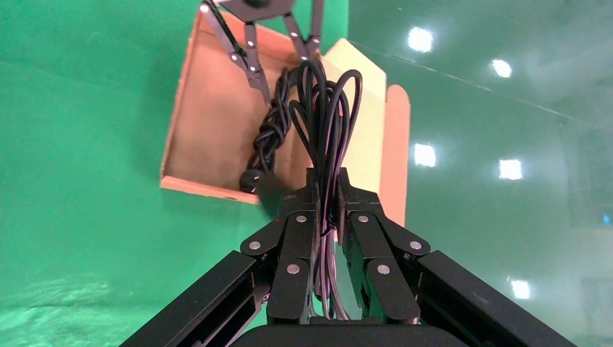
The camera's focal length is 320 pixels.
dist the spot at x=595, y=320 to the spot at x=594, y=24 (cm)	100
the spot at x=595, y=320 vs the spot at x=170, y=223 closest	spot at x=170, y=223
measured depth of the spot at x=97, y=157 (cm)	37
the spot at x=177, y=224 depth value (cm)	40
the spot at x=594, y=24 to the spot at x=121, y=306 depth separation (cm)	76
sensor-to-spot at x=60, y=163 distance (cm)	35
